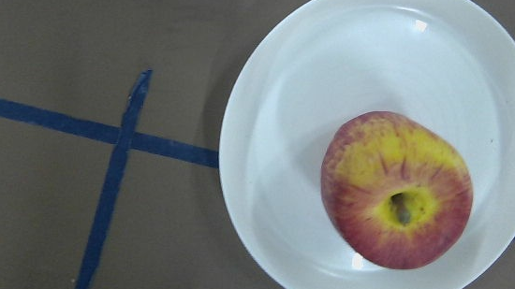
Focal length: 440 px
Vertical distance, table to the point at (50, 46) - 0.0cm
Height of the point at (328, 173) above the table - 3.7cm
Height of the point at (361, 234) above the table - 5.1cm
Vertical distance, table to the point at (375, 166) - 5.6cm
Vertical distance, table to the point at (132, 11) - 0.0cm
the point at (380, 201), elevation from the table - 5.7cm
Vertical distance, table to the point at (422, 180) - 6.0cm
